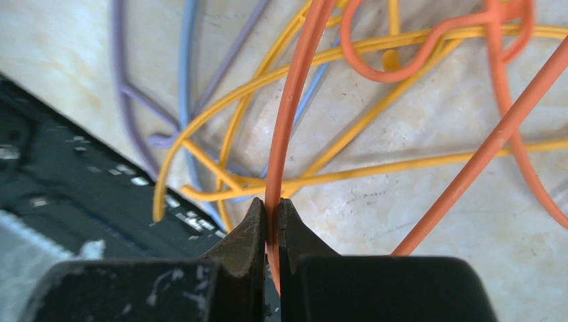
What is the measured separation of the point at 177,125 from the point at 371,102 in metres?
0.156

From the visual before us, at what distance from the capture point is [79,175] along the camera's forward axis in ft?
0.852

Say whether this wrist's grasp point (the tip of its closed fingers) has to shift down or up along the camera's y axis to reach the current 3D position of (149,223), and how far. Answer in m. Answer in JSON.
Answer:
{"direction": "down", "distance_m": 0.035}

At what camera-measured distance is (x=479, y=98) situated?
21.0 centimetres

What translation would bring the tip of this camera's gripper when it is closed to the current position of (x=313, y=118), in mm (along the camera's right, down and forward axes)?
(26, -55, 78)

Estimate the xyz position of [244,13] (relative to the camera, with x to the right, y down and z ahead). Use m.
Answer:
(-0.029, -0.109, 0.211)

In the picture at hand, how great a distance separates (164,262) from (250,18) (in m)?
0.213

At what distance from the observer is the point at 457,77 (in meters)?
0.208

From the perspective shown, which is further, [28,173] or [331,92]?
[28,173]

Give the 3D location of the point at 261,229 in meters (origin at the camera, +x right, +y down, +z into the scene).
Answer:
(-0.008, 0.024, 0.104)

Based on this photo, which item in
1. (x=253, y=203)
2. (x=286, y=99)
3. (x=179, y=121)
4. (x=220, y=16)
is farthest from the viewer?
(x=179, y=121)

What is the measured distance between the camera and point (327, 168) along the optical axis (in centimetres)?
23.7

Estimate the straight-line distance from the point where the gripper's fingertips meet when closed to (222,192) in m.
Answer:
0.087

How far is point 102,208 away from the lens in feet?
0.871

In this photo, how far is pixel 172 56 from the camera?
0.225 m

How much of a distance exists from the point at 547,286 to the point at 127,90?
1.272ft

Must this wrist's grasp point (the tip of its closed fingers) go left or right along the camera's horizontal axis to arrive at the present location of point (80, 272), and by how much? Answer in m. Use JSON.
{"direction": "left", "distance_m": 0.019}

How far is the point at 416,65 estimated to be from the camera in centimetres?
17.8

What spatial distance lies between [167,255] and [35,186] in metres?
0.136

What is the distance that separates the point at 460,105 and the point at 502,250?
130 millimetres

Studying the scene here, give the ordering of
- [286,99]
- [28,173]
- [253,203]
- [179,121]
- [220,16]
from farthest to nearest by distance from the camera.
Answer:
[28,173] → [179,121] → [220,16] → [253,203] → [286,99]

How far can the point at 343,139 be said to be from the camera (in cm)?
22.0

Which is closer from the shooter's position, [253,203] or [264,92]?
[253,203]

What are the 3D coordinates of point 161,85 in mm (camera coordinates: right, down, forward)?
(-99, -62, 232)

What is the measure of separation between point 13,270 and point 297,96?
1.184 feet

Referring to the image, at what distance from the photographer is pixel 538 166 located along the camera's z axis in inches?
8.61

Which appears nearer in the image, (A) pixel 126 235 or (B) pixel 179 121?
(B) pixel 179 121
